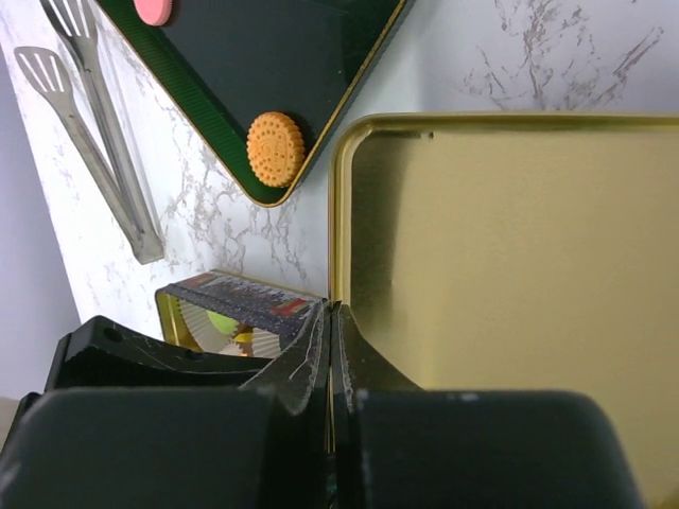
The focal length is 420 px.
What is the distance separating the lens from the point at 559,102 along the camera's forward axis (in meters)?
0.176

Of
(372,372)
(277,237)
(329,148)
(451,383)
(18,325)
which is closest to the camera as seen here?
(372,372)

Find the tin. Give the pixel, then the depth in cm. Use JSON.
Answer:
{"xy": [218, 308], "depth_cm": 29.4}

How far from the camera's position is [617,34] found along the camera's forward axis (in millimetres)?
158

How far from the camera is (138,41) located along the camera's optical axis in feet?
1.079

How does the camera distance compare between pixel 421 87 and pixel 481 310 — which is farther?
pixel 421 87

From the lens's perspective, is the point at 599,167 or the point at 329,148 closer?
the point at 599,167

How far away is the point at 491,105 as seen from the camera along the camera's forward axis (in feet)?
0.635

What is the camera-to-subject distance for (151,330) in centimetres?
50.6

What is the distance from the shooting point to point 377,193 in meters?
0.147

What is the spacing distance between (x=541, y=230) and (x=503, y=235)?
0.014 m

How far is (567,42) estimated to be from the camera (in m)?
0.169

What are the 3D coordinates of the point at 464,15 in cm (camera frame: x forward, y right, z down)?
(19.1, 5.9, -11.1)

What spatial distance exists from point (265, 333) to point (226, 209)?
110mm

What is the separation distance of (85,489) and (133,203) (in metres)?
0.431

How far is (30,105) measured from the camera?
0.558 m

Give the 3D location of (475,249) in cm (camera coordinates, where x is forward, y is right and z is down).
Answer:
(15.1, 5.1, -0.2)

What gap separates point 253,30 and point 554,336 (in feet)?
0.827
